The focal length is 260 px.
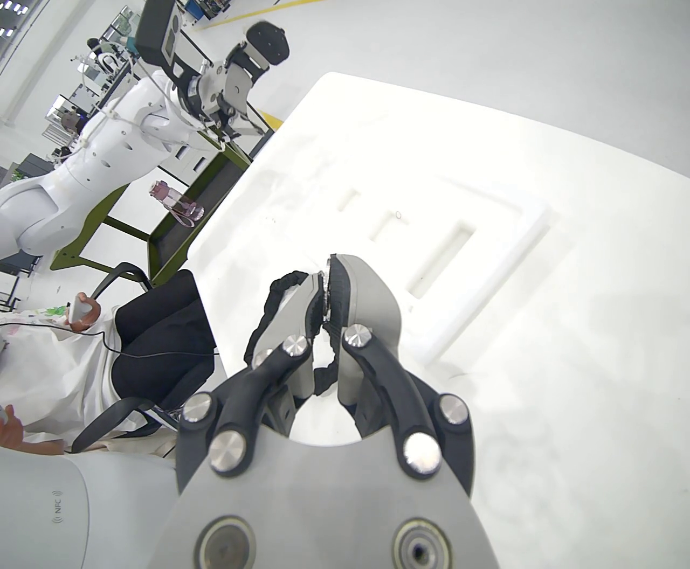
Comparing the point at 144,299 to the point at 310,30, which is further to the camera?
the point at 310,30

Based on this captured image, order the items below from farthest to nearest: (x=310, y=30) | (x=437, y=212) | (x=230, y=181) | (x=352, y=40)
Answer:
(x=310, y=30), (x=352, y=40), (x=230, y=181), (x=437, y=212)

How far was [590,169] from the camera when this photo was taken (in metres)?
0.252

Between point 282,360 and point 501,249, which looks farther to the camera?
point 501,249

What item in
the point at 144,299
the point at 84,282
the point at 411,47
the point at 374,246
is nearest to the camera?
the point at 374,246

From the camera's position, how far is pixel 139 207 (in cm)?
279.9

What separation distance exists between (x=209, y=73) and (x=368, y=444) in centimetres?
46.3

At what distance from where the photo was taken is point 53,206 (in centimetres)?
39.9

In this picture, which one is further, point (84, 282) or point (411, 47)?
point (84, 282)

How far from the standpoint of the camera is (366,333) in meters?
0.085

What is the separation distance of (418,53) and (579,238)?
67.63 inches

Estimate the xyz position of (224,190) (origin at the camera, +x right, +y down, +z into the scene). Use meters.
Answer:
(-0.470, -0.376, 1.107)

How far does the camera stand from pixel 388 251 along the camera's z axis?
1.084 ft

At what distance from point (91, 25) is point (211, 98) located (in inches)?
230.94

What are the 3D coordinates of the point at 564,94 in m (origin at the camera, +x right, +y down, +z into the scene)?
(0.889, -0.700, 0.875)

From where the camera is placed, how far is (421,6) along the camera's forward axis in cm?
153.7

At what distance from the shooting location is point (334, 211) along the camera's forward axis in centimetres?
40.2

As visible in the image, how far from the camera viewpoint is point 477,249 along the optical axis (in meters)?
0.267

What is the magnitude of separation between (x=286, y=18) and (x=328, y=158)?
12.022ft

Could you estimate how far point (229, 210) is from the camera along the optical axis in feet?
2.151

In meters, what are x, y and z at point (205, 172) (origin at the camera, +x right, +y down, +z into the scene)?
(-0.610, -0.499, 1.212)

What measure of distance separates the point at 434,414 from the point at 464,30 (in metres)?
1.937

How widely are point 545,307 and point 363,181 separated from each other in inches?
11.37
